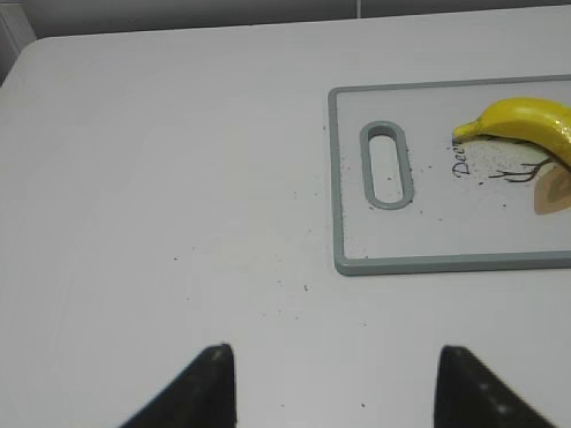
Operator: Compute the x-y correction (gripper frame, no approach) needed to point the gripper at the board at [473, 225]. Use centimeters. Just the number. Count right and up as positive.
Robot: [10.9, -7.0]
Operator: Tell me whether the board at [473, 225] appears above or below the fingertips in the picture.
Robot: above
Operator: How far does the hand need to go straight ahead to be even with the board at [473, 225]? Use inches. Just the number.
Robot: 12.1
